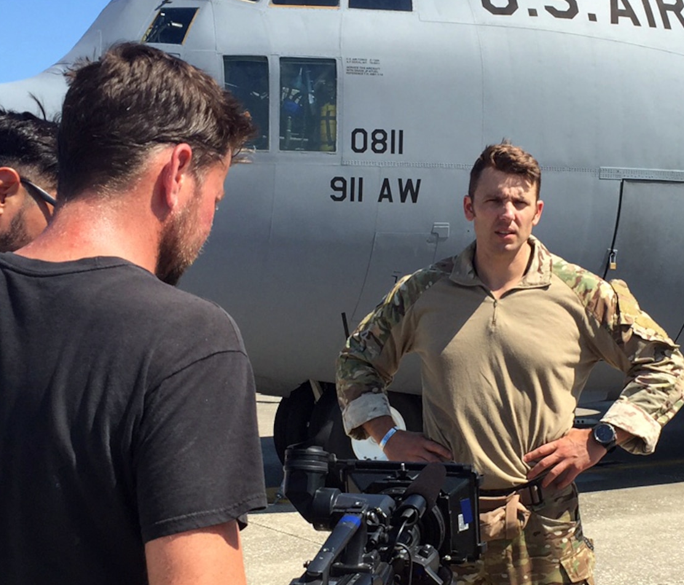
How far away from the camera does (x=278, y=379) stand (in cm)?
769

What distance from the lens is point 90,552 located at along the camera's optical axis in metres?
1.60

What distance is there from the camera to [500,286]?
3641 millimetres

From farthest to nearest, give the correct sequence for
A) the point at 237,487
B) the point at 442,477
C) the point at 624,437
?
the point at 624,437
the point at 442,477
the point at 237,487

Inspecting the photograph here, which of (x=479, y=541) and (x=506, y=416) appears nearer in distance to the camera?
(x=479, y=541)

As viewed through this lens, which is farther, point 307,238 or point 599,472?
point 599,472

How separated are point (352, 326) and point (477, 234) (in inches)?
145

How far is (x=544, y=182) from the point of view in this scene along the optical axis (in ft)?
23.8

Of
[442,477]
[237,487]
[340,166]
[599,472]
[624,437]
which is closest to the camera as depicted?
[237,487]

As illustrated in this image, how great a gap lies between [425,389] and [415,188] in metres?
3.55

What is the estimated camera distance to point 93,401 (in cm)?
158

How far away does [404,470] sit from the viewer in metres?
2.52

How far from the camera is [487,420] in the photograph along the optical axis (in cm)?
348

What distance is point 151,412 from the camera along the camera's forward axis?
1.56 m

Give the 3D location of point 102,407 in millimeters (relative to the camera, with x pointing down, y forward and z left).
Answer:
(170, 1579, 352)

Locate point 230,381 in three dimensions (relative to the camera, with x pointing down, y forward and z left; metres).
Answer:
(0.14, 1.62, 0.17)

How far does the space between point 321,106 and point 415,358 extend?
179 cm

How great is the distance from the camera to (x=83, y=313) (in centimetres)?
163

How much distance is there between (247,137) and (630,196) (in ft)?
19.5

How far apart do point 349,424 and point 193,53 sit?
411cm

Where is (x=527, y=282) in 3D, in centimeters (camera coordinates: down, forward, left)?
(-3, 359, -64)

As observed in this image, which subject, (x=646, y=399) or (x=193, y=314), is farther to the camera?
(x=646, y=399)

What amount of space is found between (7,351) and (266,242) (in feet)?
17.7
